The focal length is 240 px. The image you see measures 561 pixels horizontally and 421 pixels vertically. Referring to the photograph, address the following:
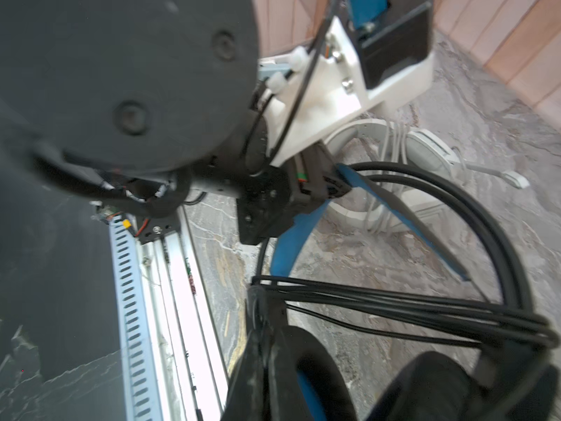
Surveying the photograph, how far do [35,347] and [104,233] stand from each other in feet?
0.57

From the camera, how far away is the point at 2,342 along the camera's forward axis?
0.32 metres

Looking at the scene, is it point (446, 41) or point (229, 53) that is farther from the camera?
point (446, 41)

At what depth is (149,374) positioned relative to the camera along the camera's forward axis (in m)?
0.31

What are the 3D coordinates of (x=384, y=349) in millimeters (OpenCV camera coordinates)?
(139, 176, 332)

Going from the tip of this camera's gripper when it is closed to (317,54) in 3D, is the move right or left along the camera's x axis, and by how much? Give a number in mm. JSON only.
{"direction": "right", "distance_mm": 24}

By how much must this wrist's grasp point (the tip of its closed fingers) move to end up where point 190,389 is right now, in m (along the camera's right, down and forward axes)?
(-0.112, 0.174, 0.213)

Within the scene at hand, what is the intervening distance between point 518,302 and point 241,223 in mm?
160

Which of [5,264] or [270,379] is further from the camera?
[5,264]

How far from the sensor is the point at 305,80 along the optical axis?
0.11 m

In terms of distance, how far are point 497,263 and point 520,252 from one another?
0.35m

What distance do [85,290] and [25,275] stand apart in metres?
0.11

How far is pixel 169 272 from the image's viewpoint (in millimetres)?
369

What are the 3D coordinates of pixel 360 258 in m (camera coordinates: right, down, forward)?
(0.123, 0.070, 0.381)

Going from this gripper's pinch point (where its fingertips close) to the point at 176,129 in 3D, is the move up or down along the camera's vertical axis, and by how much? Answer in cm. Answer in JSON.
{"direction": "up", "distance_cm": 6.6}

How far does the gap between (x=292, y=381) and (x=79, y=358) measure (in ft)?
1.35

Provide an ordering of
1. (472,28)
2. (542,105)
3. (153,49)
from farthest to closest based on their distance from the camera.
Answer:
(472,28) → (542,105) → (153,49)

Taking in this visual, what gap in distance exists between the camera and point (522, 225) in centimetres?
40.7

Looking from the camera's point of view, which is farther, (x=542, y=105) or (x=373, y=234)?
(x=542, y=105)

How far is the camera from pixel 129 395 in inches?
11.91

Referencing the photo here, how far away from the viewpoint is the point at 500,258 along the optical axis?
140 mm

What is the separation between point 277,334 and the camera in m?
0.09

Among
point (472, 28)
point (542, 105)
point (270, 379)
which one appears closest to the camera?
point (270, 379)

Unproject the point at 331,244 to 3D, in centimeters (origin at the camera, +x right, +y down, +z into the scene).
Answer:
(8.0, 5.1, 38.9)

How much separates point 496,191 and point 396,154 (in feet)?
0.73

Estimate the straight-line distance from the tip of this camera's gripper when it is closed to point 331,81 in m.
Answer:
0.12

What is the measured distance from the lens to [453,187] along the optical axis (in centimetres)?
15.7
